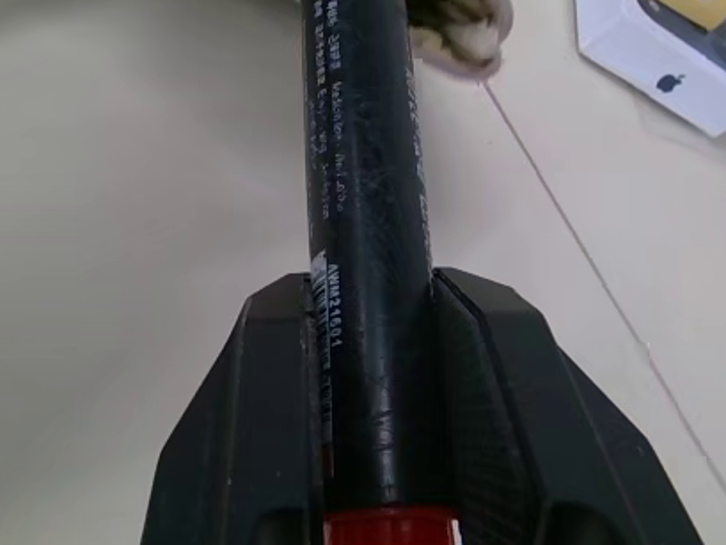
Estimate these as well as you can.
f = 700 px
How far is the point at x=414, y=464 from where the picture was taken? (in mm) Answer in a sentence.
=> From the lens, the point at x=414, y=464 is about 78 millimetres away.
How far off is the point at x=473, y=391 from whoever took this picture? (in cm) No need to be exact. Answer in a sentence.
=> Relative to the camera, the point at x=473, y=391 sits at a depth of 7 centimetres.
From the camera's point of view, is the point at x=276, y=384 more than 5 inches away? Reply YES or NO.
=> NO
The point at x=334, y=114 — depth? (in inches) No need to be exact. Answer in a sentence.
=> The point at x=334, y=114 lies at roughly 4 inches from the camera.
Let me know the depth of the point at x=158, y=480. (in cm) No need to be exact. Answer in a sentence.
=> The point at x=158, y=480 sits 6 centimetres from the camera.
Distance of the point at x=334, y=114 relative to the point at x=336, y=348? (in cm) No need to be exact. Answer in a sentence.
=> In the real scene, the point at x=336, y=348 and the point at x=334, y=114 are separated by 4 centimetres, point to point.
